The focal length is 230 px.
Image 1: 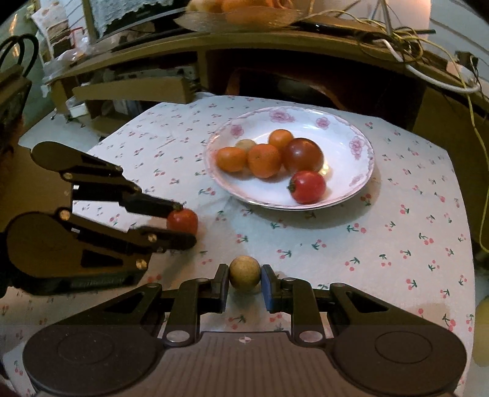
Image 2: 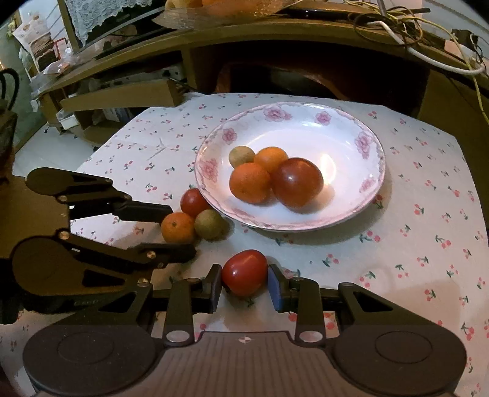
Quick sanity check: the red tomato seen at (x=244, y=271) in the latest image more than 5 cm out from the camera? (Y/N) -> Y
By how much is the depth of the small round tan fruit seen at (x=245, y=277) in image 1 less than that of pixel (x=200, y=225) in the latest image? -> 4.9 cm
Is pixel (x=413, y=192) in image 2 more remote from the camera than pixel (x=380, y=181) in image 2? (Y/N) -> Y
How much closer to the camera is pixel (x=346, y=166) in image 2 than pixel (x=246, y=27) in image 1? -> 6.8 cm
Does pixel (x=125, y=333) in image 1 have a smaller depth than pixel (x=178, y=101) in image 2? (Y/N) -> Y
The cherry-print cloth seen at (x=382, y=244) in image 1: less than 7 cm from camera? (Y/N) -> N
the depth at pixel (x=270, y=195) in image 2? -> ~20.2 cm
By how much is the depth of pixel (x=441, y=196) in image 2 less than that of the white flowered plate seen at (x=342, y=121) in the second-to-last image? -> 7.3 cm
